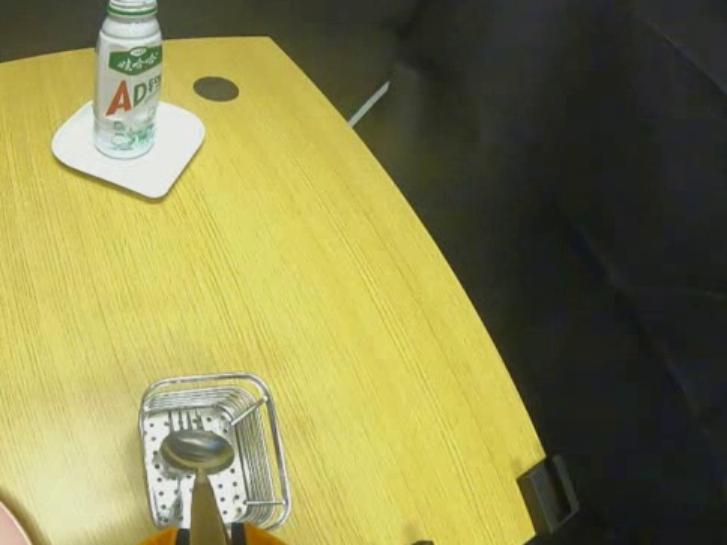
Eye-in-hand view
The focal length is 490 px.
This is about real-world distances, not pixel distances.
Quick check: how far is point (434, 212) from point (275, 254)?
0.497 m
How far does point (125, 526) lie from the point of view of this shot?
0.259 m
Point (239, 274) is it farther from camera than point (322, 62)?
no
What distance is point (425, 436) from the camera at?
0.404 m
What is the distance between the camera and point (275, 254)?
0.458 m
What's farther from the viewpoint: point (434, 212) or point (473, 325)?
point (434, 212)
